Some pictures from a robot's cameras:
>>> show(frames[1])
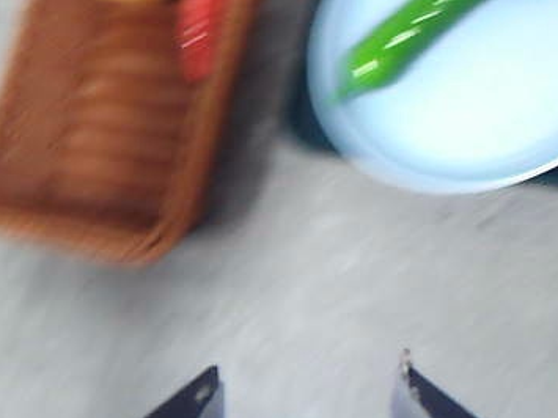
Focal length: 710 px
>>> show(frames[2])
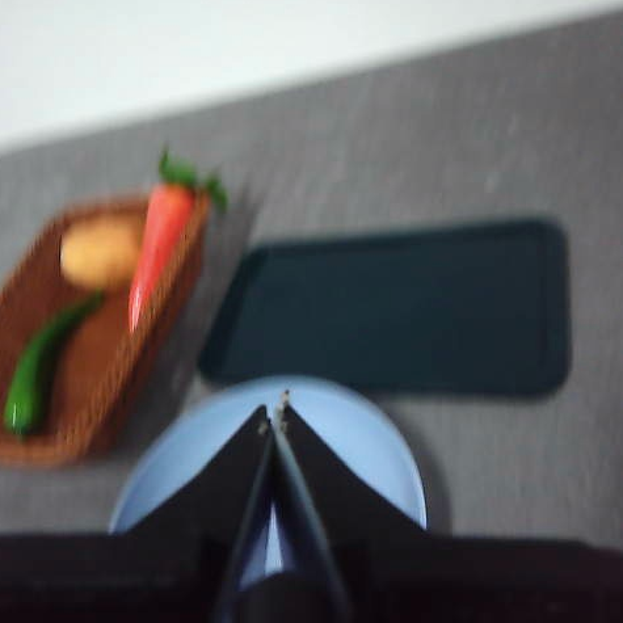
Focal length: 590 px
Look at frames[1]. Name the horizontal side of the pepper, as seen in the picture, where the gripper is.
left

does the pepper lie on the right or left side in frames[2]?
left

